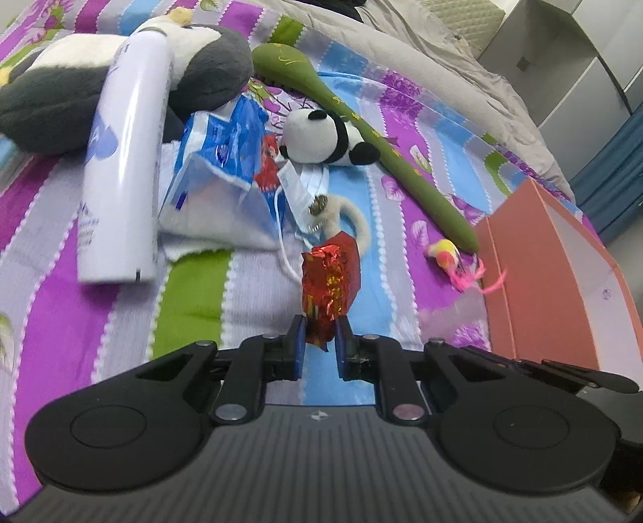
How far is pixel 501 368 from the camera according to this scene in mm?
72

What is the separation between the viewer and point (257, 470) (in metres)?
0.042

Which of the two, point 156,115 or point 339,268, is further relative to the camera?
point 156,115

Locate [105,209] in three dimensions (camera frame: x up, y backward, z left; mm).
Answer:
(26, -146, 129)

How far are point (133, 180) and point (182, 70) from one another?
0.139 metres

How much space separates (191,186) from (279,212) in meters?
0.074

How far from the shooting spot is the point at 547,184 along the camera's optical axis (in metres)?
0.650

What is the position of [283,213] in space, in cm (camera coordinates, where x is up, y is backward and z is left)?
(3.2, -24.3, 3.0)

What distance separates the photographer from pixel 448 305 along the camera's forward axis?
0.284m

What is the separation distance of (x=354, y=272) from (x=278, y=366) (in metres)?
0.086

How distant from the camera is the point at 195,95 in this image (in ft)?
0.807

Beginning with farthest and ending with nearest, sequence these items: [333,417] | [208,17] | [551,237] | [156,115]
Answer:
[208,17] → [551,237] → [156,115] → [333,417]

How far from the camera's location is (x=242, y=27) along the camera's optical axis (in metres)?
0.396

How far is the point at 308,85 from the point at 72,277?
0.376 meters

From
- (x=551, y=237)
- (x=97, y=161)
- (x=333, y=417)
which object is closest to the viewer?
(x=333, y=417)

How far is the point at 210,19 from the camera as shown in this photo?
1.220ft

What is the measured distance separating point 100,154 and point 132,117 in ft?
0.115

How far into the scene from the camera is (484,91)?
28.75 inches

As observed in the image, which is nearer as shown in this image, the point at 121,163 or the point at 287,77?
the point at 121,163

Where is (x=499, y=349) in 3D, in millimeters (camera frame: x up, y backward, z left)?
(-99, -260, -184)

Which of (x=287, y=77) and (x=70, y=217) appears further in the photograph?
(x=287, y=77)

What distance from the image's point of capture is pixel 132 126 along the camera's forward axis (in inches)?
6.32

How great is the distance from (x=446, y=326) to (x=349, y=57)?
1.543 feet
